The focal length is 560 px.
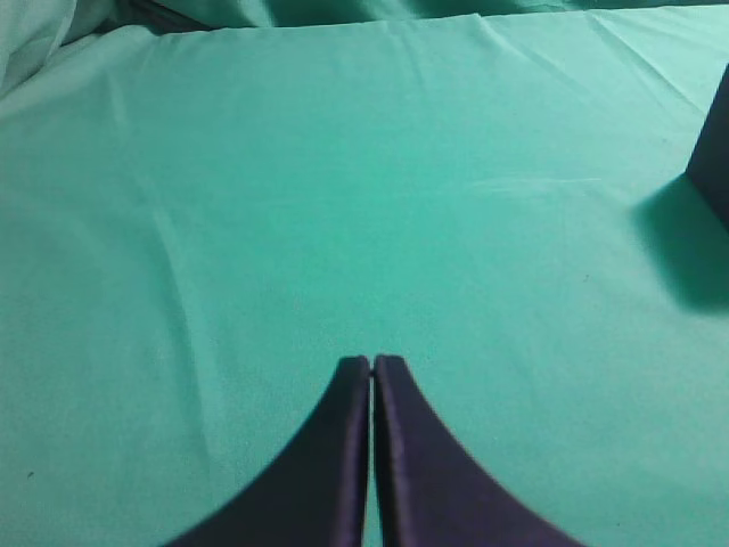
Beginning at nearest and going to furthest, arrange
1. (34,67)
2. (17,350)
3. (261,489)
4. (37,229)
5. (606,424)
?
(261,489) < (606,424) < (17,350) < (37,229) < (34,67)

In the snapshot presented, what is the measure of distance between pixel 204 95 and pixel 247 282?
239mm

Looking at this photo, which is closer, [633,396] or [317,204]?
[633,396]

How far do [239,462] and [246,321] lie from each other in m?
0.081

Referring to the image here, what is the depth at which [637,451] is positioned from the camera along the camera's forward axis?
24.4cm

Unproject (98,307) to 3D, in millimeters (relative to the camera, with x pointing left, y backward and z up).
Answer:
(152, -322, -30)

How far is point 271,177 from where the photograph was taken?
1.339ft

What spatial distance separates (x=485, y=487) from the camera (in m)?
0.072

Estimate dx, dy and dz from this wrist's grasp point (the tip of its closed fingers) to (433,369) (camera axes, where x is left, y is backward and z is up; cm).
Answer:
(-3.2, -15.8, -2.5)

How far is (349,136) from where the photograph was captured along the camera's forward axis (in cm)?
44.3

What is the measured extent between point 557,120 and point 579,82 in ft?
0.232

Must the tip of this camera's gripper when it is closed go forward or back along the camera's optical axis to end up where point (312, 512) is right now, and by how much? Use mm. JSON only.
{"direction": "back", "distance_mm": 55}

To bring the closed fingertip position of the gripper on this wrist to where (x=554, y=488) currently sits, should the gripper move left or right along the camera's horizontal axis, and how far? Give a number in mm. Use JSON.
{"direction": "right", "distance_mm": 76}

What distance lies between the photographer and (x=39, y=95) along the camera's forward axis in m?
0.490

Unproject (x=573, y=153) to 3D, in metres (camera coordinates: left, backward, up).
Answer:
(-0.153, -0.414, 0.075)

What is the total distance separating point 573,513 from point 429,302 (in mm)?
125

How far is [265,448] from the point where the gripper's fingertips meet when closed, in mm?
153

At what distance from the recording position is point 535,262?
1.087 ft

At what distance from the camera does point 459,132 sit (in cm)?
43.9

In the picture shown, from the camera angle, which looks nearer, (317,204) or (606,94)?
(317,204)

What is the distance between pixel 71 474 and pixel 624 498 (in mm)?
237

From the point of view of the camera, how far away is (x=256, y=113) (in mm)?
474

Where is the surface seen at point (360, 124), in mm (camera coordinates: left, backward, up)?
(3, -455, 106)

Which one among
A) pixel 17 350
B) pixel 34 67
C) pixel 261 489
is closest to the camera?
pixel 261 489

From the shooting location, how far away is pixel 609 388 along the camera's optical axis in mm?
269

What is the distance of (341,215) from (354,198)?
2.0 centimetres

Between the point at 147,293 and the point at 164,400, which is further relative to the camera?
the point at 147,293
